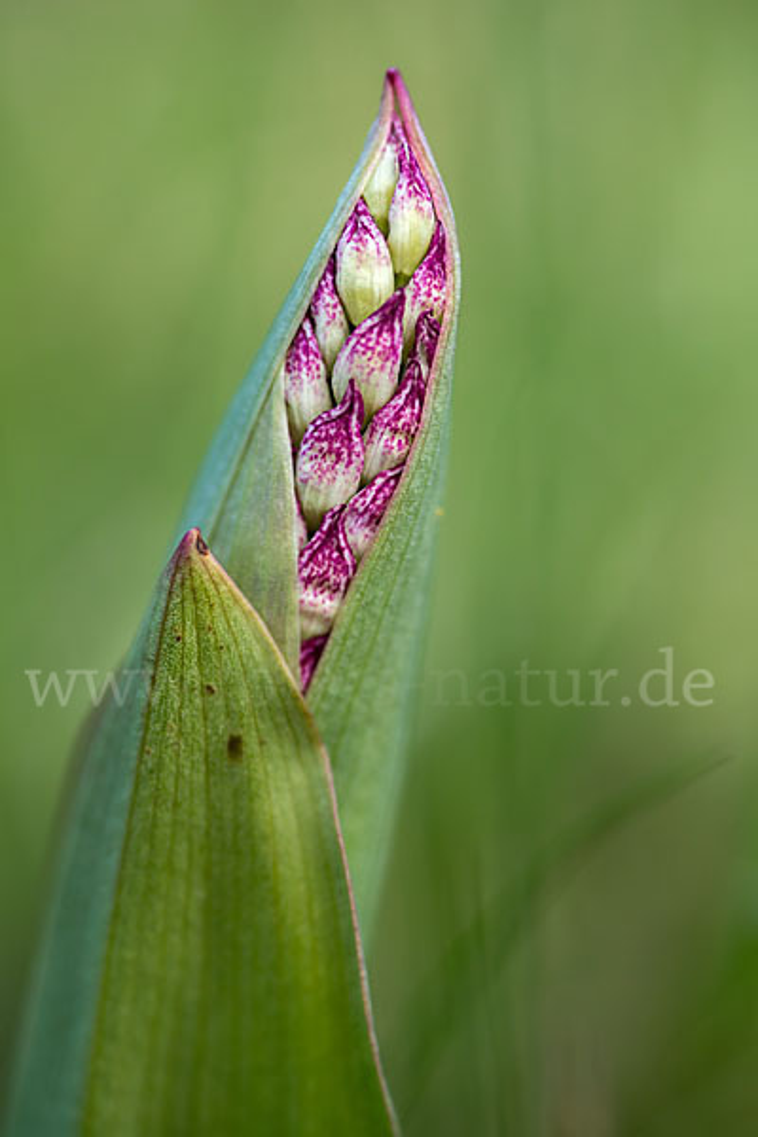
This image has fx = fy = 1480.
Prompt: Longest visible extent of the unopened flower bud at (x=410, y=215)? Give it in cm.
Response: 1.1 cm

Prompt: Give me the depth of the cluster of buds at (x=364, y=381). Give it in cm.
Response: 10.9 cm

